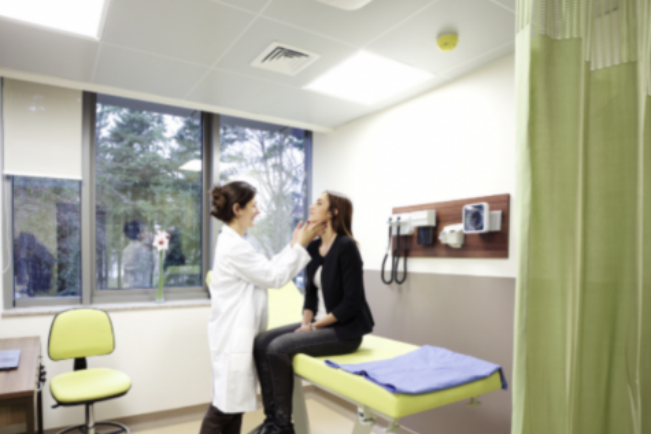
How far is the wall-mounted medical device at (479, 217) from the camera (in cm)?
244.9
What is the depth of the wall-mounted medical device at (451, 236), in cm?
262.7
